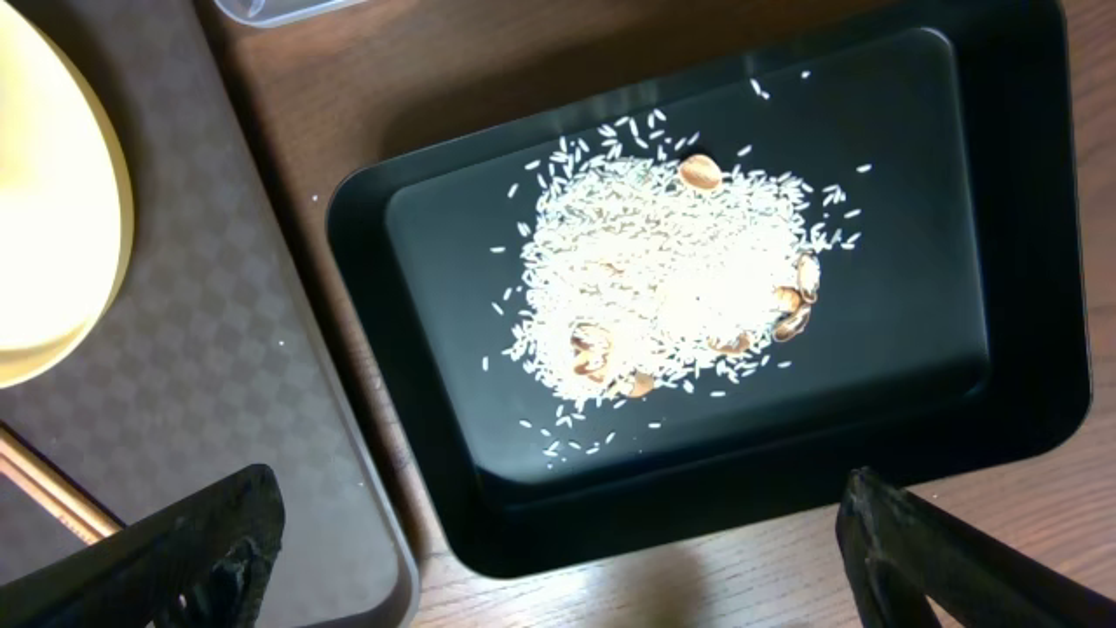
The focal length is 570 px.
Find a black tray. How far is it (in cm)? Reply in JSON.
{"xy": [932, 391], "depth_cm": 26.2}
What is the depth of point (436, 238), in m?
0.251
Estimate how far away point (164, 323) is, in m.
0.265
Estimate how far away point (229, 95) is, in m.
0.241
